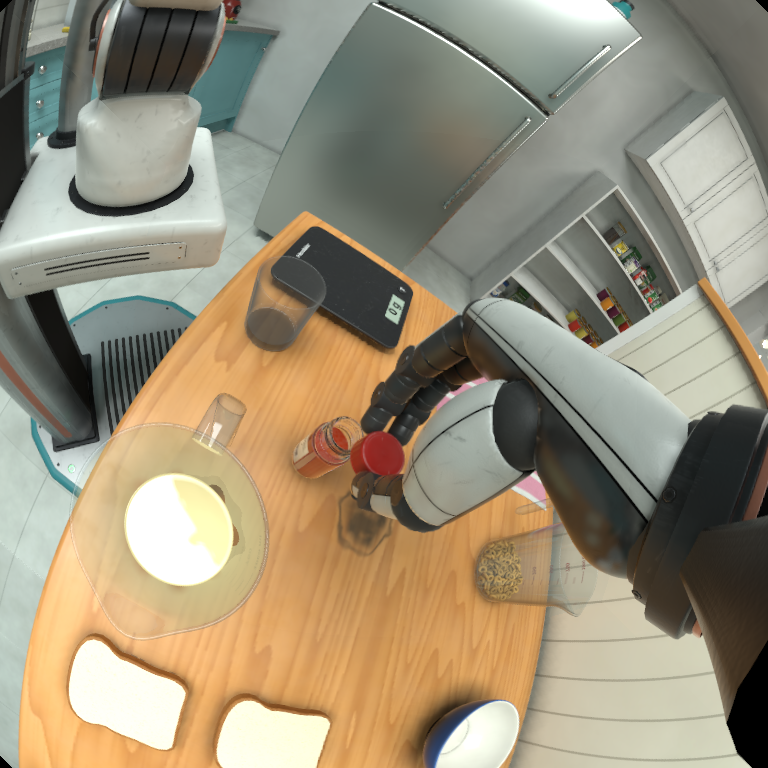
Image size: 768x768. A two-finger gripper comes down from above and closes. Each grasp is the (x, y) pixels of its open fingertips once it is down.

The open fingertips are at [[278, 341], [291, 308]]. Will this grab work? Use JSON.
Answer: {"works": true}

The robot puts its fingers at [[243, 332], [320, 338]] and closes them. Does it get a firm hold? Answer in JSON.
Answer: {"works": false, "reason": "slips"}

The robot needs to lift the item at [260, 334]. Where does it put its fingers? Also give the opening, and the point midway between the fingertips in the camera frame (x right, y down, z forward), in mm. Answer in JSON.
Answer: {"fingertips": [[238, 296], [307, 335]], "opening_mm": 89, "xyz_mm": [-121, -74, 330]}

